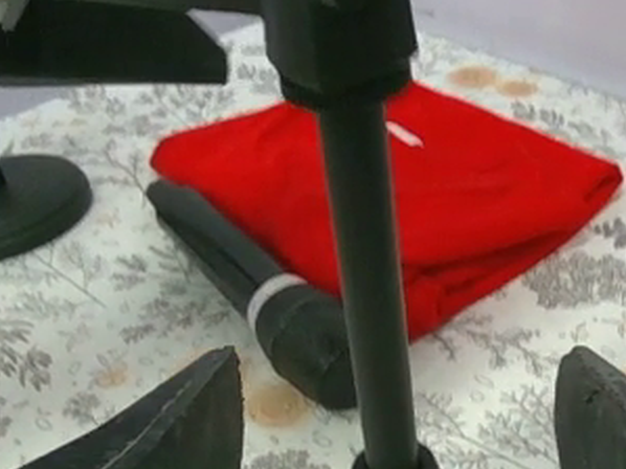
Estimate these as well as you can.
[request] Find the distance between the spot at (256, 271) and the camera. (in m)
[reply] Maybe 0.464 metres.
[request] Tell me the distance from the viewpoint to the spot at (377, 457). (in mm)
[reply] Roughly 187 millimetres.
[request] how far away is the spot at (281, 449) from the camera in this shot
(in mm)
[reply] Estimated at 406 millimetres.
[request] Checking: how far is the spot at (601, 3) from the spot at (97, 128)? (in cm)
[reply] It comes to 38.4 centimetres.
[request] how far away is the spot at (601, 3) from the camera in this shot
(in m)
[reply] Maybe 0.643 metres.
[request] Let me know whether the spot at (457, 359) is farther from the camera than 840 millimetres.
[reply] No.
